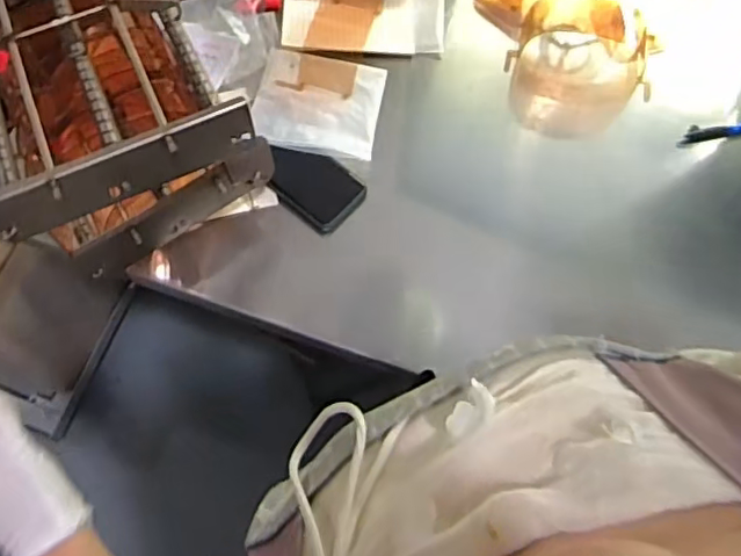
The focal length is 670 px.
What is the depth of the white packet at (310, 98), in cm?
81.0
